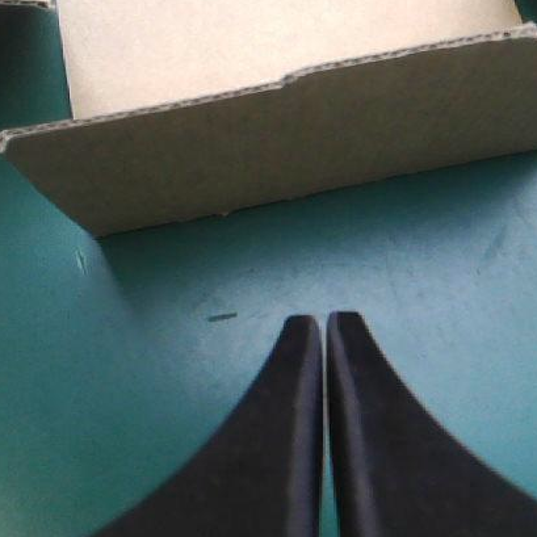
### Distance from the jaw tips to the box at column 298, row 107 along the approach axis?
The box at column 298, row 107: 5.5cm.

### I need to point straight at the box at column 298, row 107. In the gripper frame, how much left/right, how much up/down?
It's 0.6cm left and 3.5cm up.

